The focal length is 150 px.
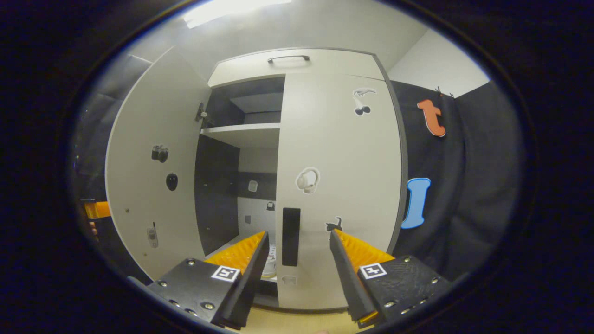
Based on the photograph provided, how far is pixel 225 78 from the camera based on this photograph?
329 mm

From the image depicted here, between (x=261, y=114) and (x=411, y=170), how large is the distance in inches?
30.02

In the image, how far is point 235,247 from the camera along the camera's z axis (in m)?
0.108

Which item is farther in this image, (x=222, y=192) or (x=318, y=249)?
(x=222, y=192)

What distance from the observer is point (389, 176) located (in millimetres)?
259

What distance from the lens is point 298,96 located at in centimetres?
29.4

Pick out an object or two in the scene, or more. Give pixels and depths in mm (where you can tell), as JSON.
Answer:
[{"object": "shoe cabinet", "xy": [297, 65], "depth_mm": 306}, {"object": "bottom shelf", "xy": [225, 246]}, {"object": "white shoe", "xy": [269, 265], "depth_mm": 325}]

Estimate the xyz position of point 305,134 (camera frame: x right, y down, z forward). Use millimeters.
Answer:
(15, -81, 285)

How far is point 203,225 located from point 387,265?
484mm

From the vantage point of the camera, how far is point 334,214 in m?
0.268

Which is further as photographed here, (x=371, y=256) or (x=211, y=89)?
(x=211, y=89)

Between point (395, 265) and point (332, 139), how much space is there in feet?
0.840

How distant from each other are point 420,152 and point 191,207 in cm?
96.1

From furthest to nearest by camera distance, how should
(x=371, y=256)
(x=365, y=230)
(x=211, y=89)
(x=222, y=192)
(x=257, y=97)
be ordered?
(x=222, y=192) → (x=257, y=97) → (x=211, y=89) → (x=365, y=230) → (x=371, y=256)

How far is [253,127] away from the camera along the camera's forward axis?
33.7 cm

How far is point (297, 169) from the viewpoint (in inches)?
11.09

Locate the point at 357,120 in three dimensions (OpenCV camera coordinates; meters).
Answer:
(0.124, -0.117, 0.274)

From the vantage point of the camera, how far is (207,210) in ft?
1.311
